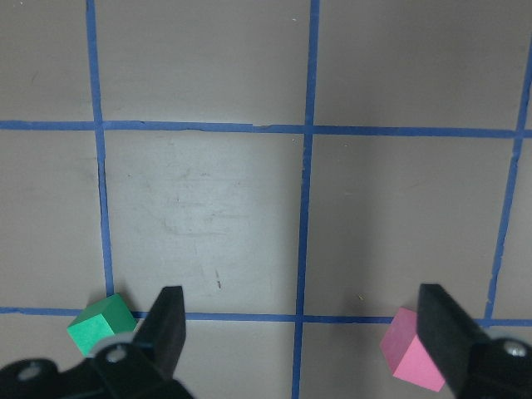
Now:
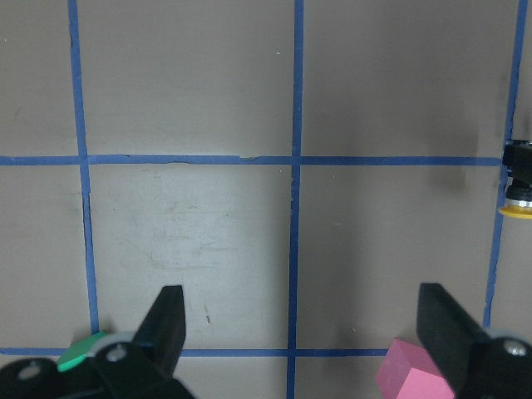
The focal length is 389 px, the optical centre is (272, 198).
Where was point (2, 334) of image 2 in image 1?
[21, 294]
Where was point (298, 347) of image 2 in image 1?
[305, 313]
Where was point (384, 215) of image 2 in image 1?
[395, 186]
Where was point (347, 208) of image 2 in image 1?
[358, 178]
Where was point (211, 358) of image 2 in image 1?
[221, 322]
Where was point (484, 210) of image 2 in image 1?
[495, 183]
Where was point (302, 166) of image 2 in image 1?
[314, 135]
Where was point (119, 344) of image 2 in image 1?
on the gripper
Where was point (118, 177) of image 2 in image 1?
[132, 143]
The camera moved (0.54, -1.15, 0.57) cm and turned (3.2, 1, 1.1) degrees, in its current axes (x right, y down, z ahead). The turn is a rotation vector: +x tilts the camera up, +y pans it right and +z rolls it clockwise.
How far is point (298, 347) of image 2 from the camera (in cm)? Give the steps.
Same point in image 1: (305, 313)
Lens distortion: small
Without the rotation = (305, 313) rotated by (-3.2, -1, -1.1) degrees = (301, 336)
Shift in y = 336 - 347 = -11 px
Pixels from centre = 336 - 198 = 138 px
Depth = (focal length * move down - pixels from centre * move ahead) / shift = (389 * (-1.15) - 138 * 0.57) / (-11) = (-447.35 - 78.66) / (-11) = -526.01 / (-11) = 47.8 cm
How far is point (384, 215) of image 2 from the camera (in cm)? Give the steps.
Same point in image 1: (395, 186)
Lens distortion: small
Without the rotation = (395, 186) rotated by (-3.2, -1, -1.1) degrees = (387, 205)
Shift in y = 205 - 215 = -10 px
Pixels from centre = 205 - 198 = 7 px
Depth = (focal length * move down - pixels from centre * move ahead) / shift = (389 * (-1.15) - 7 * 0.57) / (-10) = (-447.35 - 3.99) / (-10) = -451.34 / (-10) = 45.1 cm
